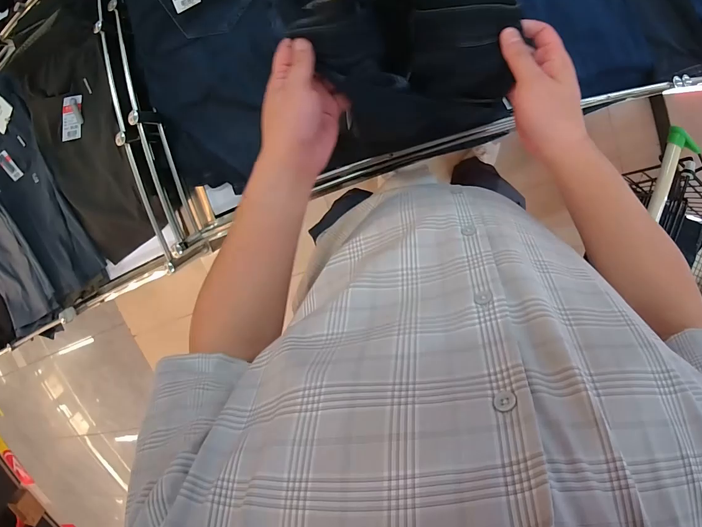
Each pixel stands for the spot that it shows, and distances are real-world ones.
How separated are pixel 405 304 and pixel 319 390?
0.302 feet

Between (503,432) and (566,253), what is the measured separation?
0.181 meters

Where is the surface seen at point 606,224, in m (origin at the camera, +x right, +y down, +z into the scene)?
(0.223, -0.032, 0.281)

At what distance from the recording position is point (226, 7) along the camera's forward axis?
1.711 feet

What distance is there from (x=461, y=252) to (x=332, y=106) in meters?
0.203

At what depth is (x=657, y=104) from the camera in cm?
107.1

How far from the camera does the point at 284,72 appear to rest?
0.329 m

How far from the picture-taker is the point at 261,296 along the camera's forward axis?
361 mm

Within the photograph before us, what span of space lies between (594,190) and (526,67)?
12.4cm

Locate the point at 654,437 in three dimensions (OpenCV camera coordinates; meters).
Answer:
(0.149, 0.094, 0.135)

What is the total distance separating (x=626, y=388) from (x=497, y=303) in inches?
3.97

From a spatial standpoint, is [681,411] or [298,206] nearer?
[681,411]

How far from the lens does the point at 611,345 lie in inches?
7.36

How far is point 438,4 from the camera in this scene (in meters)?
0.287

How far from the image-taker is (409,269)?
294 millimetres

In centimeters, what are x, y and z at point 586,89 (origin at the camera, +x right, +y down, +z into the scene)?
(39.6, -30.1, 51.6)

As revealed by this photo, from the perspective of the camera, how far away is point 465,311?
23.9 centimetres

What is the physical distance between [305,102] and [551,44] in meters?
0.235

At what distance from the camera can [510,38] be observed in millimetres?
281
